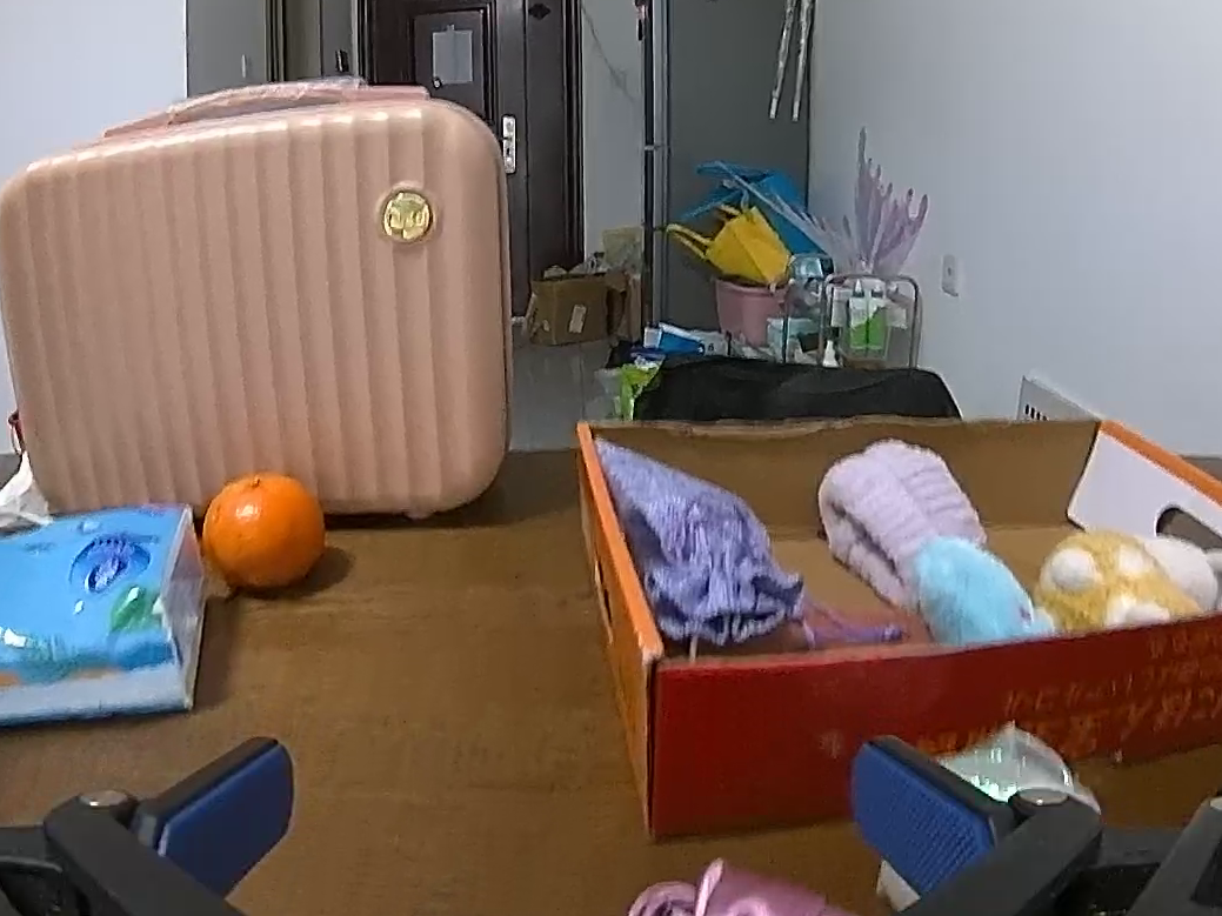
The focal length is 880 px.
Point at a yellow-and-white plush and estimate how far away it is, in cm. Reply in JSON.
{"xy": [1099, 577], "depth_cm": 32.7}
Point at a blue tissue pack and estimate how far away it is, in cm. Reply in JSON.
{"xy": [80, 615], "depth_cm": 31.3}
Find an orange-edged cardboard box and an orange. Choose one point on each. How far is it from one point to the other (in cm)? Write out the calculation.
Orange-edged cardboard box: at (740, 742), depth ≈ 25.7 cm
Orange: at (262, 535), depth ≈ 41.2 cm
Gap in the image plane ≈ 21.1 cm
Depth gap = 41.2 − 25.7 = 15.5 cm
Total distance = √(gap in the image plane² + depth gap²) = √(21.1² + 15.5²) = 26.2 cm
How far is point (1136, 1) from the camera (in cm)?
94.1
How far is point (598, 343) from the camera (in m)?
4.17
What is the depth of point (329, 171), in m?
0.41
